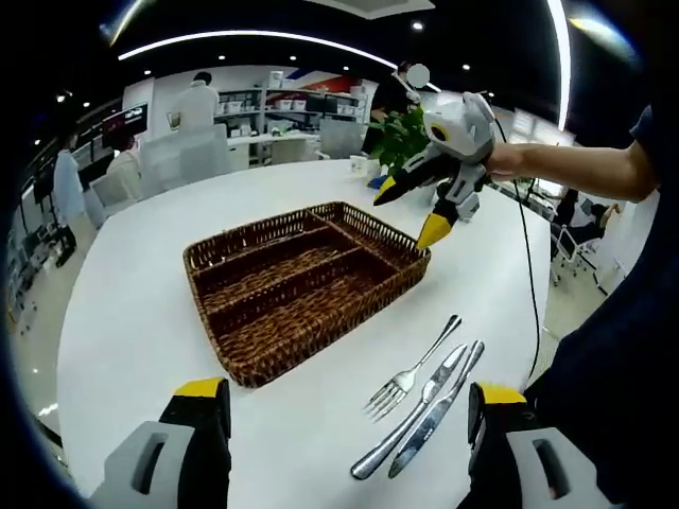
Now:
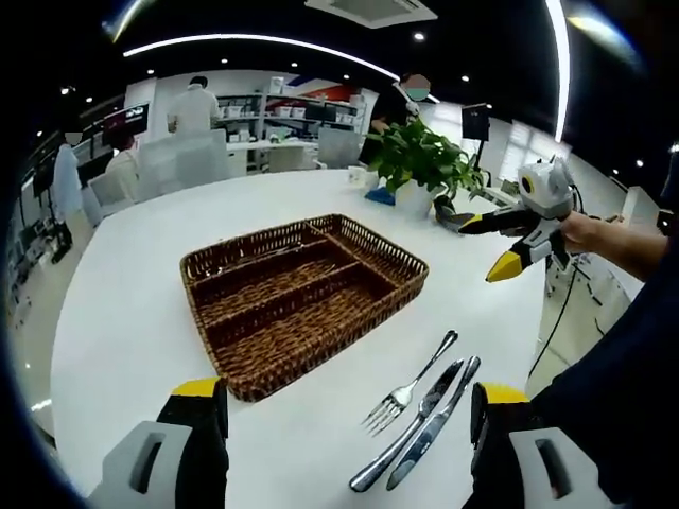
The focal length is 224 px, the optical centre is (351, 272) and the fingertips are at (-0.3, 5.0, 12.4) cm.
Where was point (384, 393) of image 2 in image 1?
[386, 378]
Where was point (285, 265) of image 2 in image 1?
[288, 253]
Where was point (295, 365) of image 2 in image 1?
[296, 349]
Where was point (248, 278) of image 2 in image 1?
[251, 266]
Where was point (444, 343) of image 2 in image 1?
[447, 327]
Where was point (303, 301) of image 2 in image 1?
[305, 287]
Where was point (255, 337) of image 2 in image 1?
[257, 324]
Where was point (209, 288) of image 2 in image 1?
[212, 277]
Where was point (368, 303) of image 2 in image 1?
[370, 287]
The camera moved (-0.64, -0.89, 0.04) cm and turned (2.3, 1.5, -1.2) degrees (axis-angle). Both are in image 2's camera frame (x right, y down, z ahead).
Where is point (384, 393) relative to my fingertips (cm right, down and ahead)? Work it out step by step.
Same point in image 1: (386, 378)
Lens distortion: too large to triangulate
Estimated depth: about 23.0 cm
Right of the camera: about 3.7 cm
Down from the camera: about 13.9 cm
From the fingertips = (right, down, depth) - fingertips = (3.7, 13.9, 23.0) - (-0.3, 5.0, 12.4) = (4.0, 8.9, 10.6) cm
Between the fingers? no
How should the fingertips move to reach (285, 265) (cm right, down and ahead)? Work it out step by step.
Same point in image 1: (288, 253)
Lens distortion: small
Without the rotation = (288, 253) rotated by (-2.3, -1.5, 1.2) degrees = (282, 261)
Parallax in y = 261 - 265 = -4 px, too small to triangulate
Estimated depth: about 36.1 cm
Right of the camera: about -10.9 cm
Down from the camera: about -1.2 cm
From the fingertips = (right, down, depth) - fingertips = (-10.9, -1.2, 36.1) - (-0.3, 5.0, 12.4) = (-10.6, -6.2, 23.7) cm
Between the fingers? no
